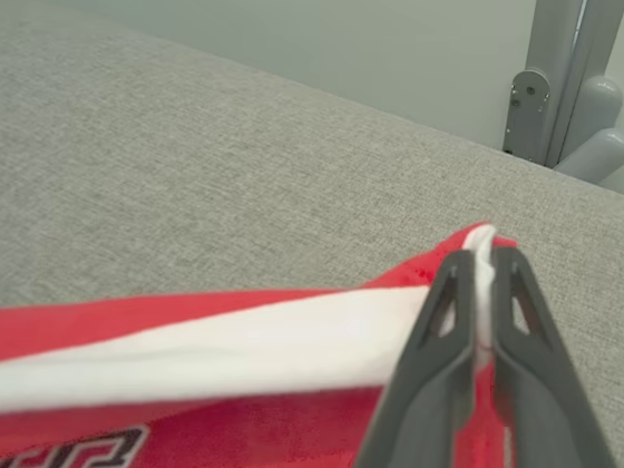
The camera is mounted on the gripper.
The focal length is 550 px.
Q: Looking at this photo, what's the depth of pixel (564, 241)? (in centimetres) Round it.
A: ~19 centimetres
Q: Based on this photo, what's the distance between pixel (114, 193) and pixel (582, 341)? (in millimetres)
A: ~177 millimetres
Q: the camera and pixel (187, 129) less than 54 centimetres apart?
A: yes
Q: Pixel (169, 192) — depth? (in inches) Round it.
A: ~9 inches
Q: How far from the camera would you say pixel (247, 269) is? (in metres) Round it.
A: ~0.20 metres
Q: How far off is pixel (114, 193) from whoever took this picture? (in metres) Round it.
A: ~0.23 metres
